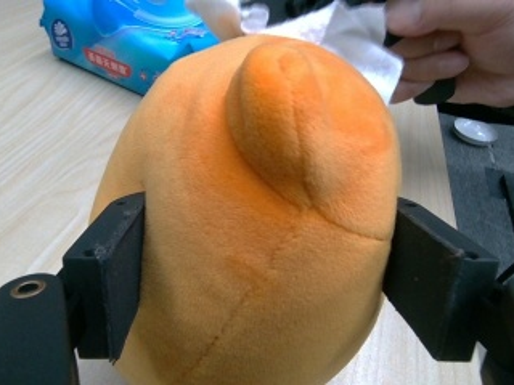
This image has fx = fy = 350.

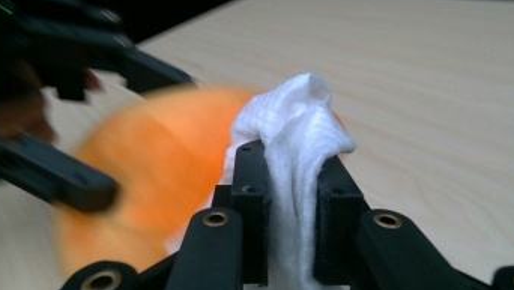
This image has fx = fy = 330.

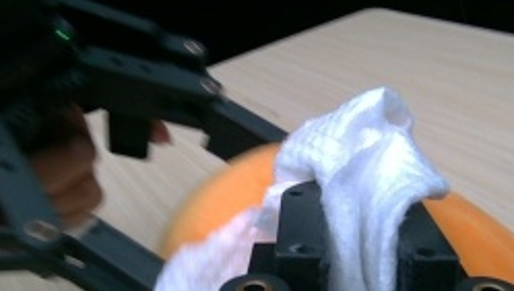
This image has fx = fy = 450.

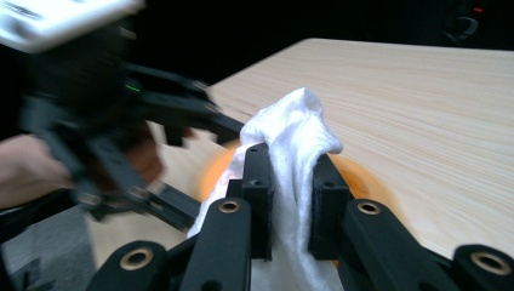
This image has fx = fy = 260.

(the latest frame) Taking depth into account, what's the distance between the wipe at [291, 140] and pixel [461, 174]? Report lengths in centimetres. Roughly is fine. Around 23 cm, point to point.
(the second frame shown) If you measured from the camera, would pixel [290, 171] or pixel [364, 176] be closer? Pretty sure it's pixel [290, 171].
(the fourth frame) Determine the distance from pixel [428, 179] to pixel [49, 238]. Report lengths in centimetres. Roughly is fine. Estimated: 167 cm.
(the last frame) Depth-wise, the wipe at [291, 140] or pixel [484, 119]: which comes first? I'd say the wipe at [291, 140].
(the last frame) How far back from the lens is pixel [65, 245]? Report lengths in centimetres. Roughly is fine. 125 cm from the camera.
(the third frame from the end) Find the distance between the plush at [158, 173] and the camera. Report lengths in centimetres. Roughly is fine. Estimated at 10 cm.
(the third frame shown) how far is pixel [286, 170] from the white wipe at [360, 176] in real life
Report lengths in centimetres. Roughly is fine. It's about 3 cm.
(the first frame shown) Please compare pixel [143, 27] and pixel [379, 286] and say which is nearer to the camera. Looks like pixel [379, 286].
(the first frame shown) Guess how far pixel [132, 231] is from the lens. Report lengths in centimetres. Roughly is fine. It's 8 cm away.
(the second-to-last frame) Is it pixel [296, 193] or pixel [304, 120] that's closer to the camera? Pixel [296, 193] is in front.
